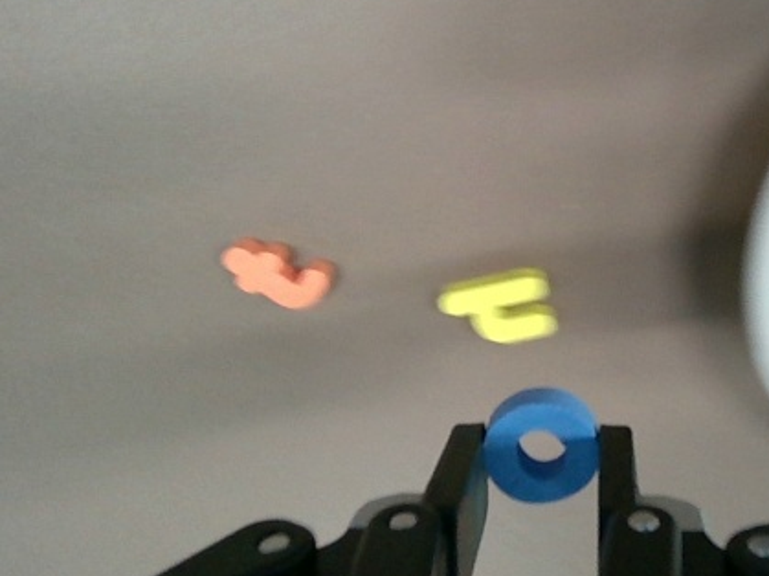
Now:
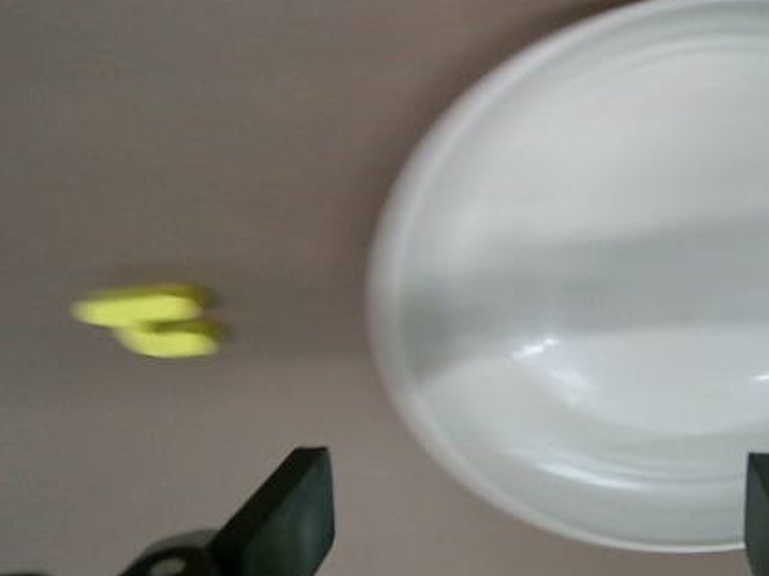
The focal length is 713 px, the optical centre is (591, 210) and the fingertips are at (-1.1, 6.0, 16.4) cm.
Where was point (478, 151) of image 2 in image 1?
out of view
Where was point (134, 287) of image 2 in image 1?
[491, 274]
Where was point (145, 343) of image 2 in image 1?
[495, 330]
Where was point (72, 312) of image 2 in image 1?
[438, 304]
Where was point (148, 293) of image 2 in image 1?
[506, 278]
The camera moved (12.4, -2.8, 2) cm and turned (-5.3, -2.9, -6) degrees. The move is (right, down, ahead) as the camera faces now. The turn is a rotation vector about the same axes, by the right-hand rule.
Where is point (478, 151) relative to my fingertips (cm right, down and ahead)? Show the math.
Match in image 1: out of view, so can't triangulate
Estimated depth ≈ 19.3 cm
Right of the camera = (x - centre x) · depth / focal length = (478 - 591) · 19.3 / 713 = -3.1 cm
Down from the camera = (y - centre y) · depth / focal length = (151 - 210) · 19.3 / 713 = -1.6 cm
From the fingertips = (right, down, depth) - fingertips = (-3.1, -1.6, 19.3) - (-1.1, 6.0, 16.4) = (-2.0, -7.6, 2.9) cm
Between the fingers? no
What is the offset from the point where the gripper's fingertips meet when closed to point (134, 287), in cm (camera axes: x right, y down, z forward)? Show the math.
Match in image 1: (491, 274)
Lens distortion: small
Corrected for the turn = (491, 274) rotated by (5.3, 2.9, 6) degrees = (525, 199)
Shift in x = 525 - 134 = 391 px
Pixels from centre = 525 - 591 = -66 px
Depth = (focal length · move right - pixels from centre · move ahead) / shift = (713 · 12.4 - (-66) · 2) / 391 = (8841.2 - (-132)) / 391 = 8973.2 / 391 = 22.9 cm
Right of the camera ≈ -14.9 cm
Down from the camera ≈ 2.5 cm
From the fingertips = (right, down, depth) - fingertips = (-14.9, 2.5, 22.9) - (-1.1, 6.0, 16.4) = (-13.8, -3.5, 6.5) cm
Between the fingers? no
